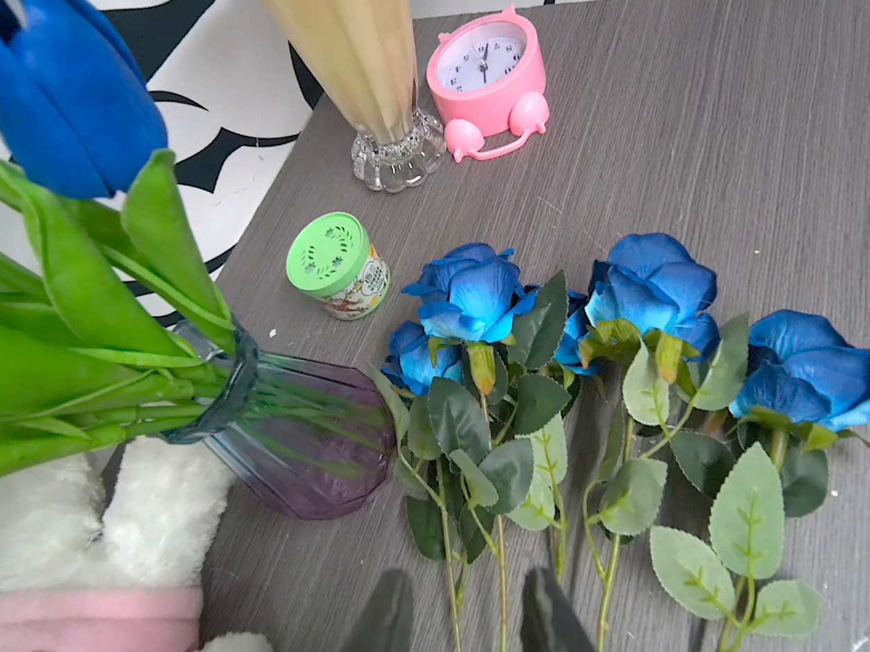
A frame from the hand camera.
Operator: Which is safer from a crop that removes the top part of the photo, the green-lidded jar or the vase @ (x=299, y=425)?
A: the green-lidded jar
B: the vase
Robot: B
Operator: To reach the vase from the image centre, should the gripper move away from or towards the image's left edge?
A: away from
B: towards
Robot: B
